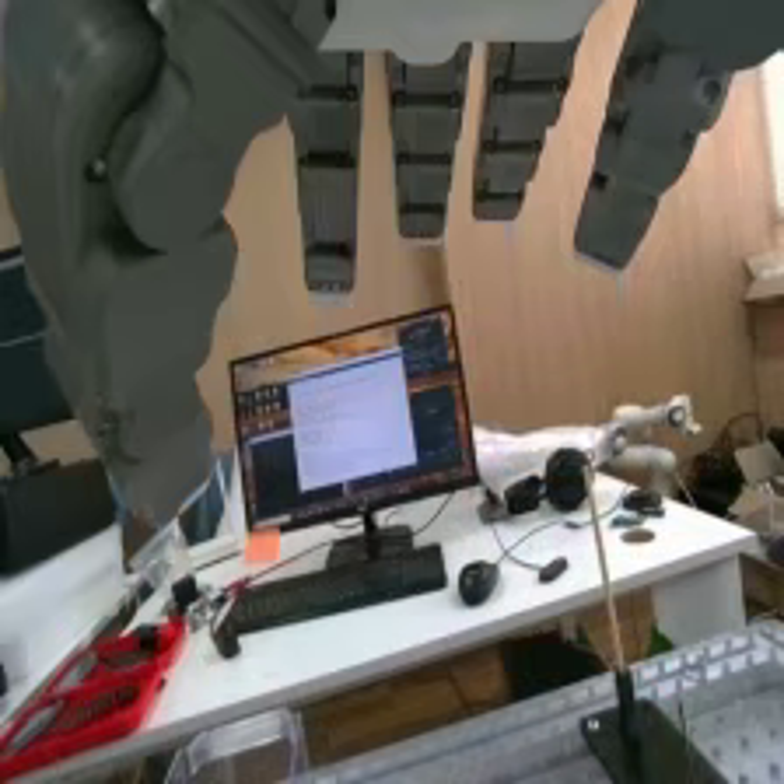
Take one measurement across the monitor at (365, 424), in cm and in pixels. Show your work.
Physical span ≈ 52.6 cm
Opposite edges: (239, 444), (467, 408)
Span in the image = √((467 - 239)² + (444 - 408)²) = 231 px
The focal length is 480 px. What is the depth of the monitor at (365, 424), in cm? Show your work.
Distance from the camera = focal length × physical span / span in the image = 480 × 52.6 / 231 = 109.3 cm
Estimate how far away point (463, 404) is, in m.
1.091
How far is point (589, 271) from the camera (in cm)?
274.7
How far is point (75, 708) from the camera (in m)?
0.736
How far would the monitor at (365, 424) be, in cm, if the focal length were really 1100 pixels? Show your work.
Distance from the camera = focal length × physical span / span in the image = 1100 × 52.6 / 231 = 250.5 cm
